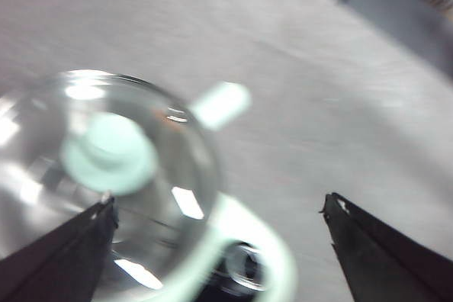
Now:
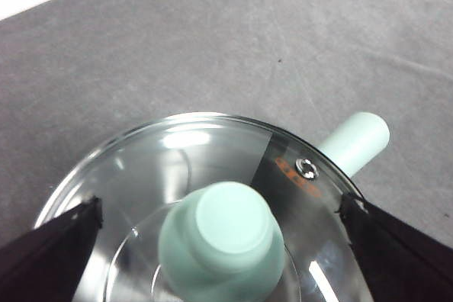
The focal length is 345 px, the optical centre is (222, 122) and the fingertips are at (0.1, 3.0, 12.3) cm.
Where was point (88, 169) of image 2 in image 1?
[10, 107]
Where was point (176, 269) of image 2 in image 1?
[76, 167]
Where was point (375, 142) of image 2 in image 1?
[241, 106]
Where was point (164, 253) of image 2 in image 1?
[70, 158]
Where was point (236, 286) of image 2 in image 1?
[116, 174]
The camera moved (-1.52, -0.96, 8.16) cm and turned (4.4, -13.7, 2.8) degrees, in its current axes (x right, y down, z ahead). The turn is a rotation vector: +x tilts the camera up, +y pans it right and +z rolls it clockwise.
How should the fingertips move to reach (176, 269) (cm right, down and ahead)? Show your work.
Same point in image 1: (76, 167)
Lens distortion: small
Corrected for the turn = (76, 167) rotated by (-4.4, 13.7, -2.8) degrees = (167, 195)
Shift in y = 195 - 269 = -74 px
Pixels from centre = 195 - 122 = 73 px
Depth = (focal length * move down - pixels from centre * move ahead) / shift = (345 * (-0.96) - 73 * 8.16) / (-74) = (-331.2 - 595.68) / (-74) = -926.88 / (-74) = 12.5 cm
Right of the camera = (x - centre x) * depth / focal length = (176 - 222) * 12.5 / 345 = -1.7 cm
Down from the camera = (y - centre y) * depth / focal length = (269 - 122) * 12.5 / 345 = 5.3 cm
Offset = (right, down, depth) - fingertips = (-1.7, 5.3, 12.5) - (0.1, 3.0, 12.3) = (-1.8, 2.3, 0.2) cm
Between the fingers? no
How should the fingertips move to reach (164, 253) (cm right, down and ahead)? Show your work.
Same point in image 1: (70, 158)
Lens distortion: small
Corrected for the turn = (70, 158) rotated by (-4.4, 13.7, -2.8) degrees = (162, 187)
Shift in y = 187 - 253 = -66 px
Pixels from centre = 187 - 122 = 65 px
Depth = (focal length * move down - pixels from centre * move ahead) / shift = (345 * (-0.96) - 65 * 8.16) / (-66) = (-331.2 - 530.4) / (-66) = -861.6 / (-66) = 13.1 cm
Right of the camera = (x - centre x) * depth / focal length = (164 - 222) * 13.1 / 345 = -2.2 cm
Down from the camera = (y - centre y) * depth / focal length = (253 - 122) * 13.1 / 345 = 5.0 cm
Offset = (right, down, depth) - fingertips = (-2.2, 5.0, 13.1) - (0.1, 3.0, 12.3) = (-2.3, 2.0, 0.8) cm
Between the fingers? no
